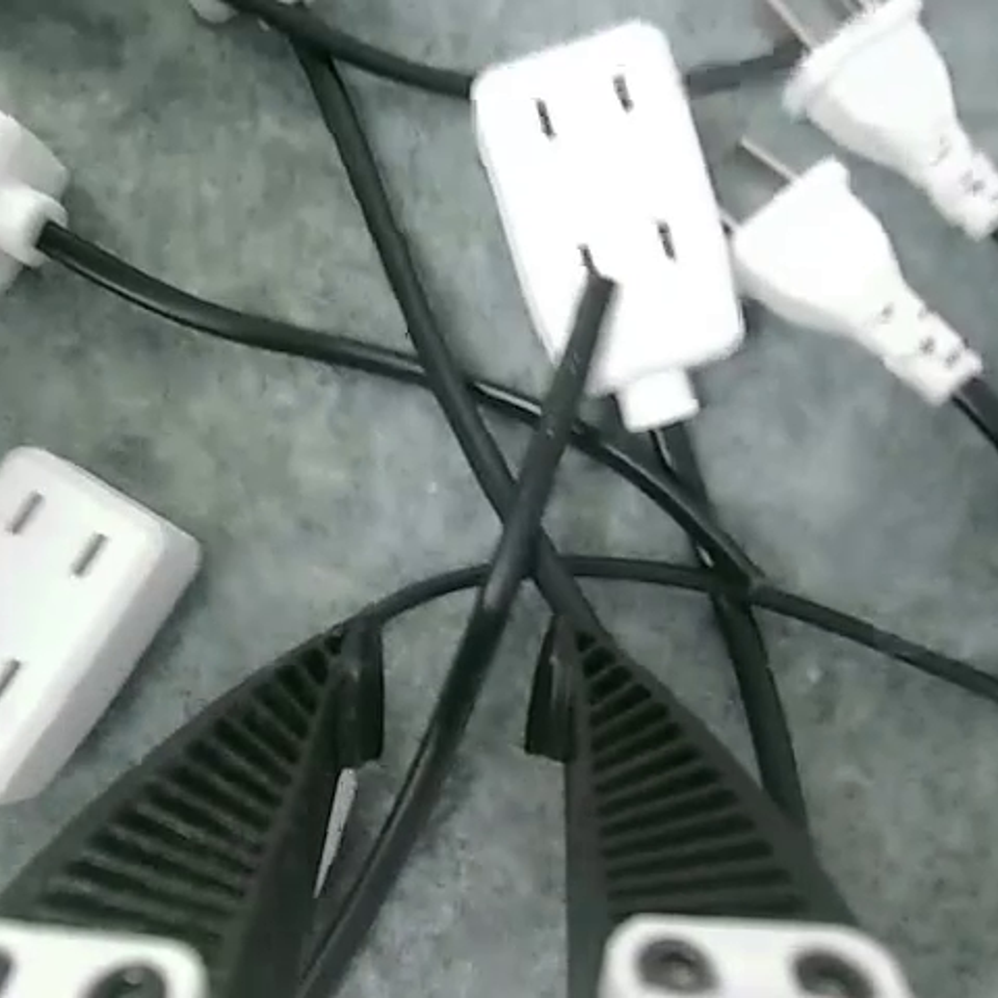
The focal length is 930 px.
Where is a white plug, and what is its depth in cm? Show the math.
Pixel: (836, 260)
Opposite edges: (771, 197), (900, 379)
Span in the image = √((900 - 771)² + (379 - 197)²) = 223 px
Real span ≈ 3.4 cm
Depth = focal length × real span / span in the image = 930 × 3.4 / 223 = 14.2 cm
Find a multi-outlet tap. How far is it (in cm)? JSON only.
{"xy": [608, 188], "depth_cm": 13.9}
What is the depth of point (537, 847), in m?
0.149
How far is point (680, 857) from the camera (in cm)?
8.7
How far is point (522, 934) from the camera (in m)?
0.148
